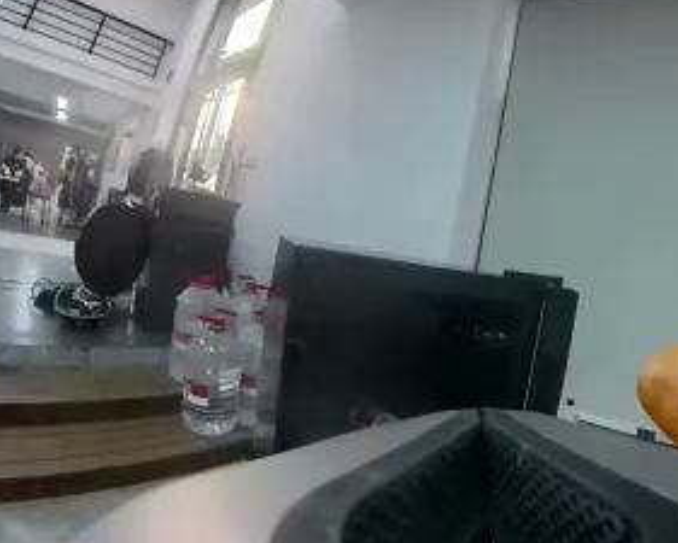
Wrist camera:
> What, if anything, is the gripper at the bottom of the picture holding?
The gripper doesn't appear to be holding anything.
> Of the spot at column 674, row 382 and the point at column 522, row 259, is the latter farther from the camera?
Yes
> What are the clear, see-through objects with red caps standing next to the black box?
They are large plastic bottles.
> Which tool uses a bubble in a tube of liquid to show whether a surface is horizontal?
A spirit level
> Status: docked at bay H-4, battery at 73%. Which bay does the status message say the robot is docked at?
Bay H-4
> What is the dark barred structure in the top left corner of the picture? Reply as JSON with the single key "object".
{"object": "railing"}
